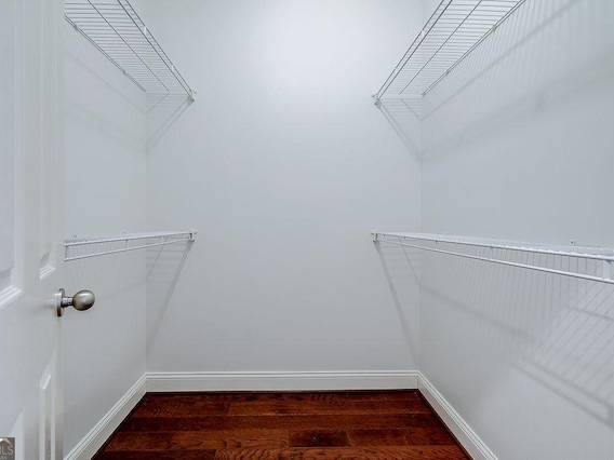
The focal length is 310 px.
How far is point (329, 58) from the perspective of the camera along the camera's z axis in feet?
6.07

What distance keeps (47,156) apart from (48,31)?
0.75 ft

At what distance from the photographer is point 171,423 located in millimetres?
1533

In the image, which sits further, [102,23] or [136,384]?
[136,384]

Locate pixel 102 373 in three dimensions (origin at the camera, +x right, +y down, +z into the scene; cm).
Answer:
(-95, 66, 137)

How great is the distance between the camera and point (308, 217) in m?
1.85

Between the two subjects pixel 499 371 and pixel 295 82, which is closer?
pixel 499 371

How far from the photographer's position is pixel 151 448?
137cm

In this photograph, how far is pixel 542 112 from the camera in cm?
105

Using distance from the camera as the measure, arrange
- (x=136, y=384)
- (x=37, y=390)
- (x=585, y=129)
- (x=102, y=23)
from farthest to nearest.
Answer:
(x=136, y=384)
(x=102, y=23)
(x=585, y=129)
(x=37, y=390)

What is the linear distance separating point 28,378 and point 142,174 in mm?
1490

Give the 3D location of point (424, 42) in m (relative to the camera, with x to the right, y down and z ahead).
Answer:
(0.67, -1.09, 1.80)

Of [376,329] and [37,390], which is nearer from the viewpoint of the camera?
[37,390]

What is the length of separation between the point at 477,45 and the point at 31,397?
1.81 meters

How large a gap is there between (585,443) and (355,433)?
2.98 ft

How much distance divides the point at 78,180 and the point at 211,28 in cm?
122

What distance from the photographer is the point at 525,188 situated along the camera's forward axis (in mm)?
1111

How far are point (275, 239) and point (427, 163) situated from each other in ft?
3.30

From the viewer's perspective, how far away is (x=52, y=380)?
58 cm

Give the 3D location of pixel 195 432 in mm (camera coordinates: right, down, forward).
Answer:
(-549, 991, 1471)

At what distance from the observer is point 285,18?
1825 millimetres

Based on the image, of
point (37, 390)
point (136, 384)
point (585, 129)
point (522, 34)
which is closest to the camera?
point (37, 390)

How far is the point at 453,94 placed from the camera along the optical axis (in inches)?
62.1
